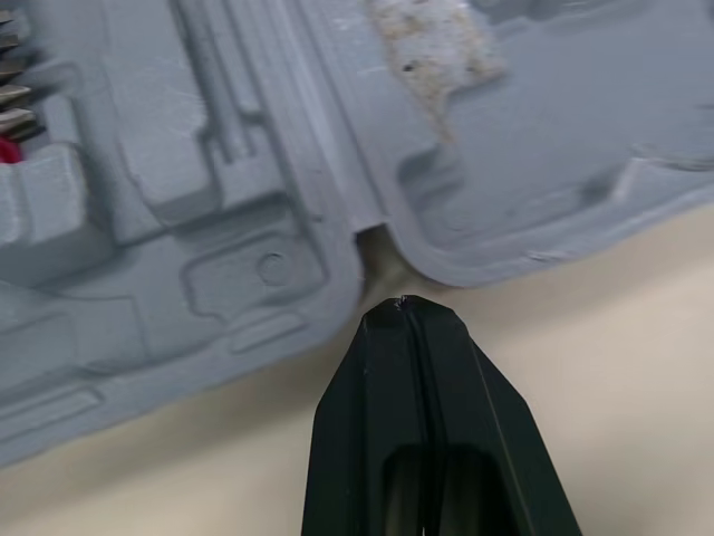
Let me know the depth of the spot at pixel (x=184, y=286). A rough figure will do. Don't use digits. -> Ninety-nine millimetres.
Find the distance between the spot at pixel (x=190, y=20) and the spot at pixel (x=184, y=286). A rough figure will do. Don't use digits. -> Seventy-one millimetres.
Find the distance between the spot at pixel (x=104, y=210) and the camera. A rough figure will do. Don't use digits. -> One hundred one millimetres.
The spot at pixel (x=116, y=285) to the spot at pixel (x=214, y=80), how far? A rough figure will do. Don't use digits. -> Fifty-five millimetres.
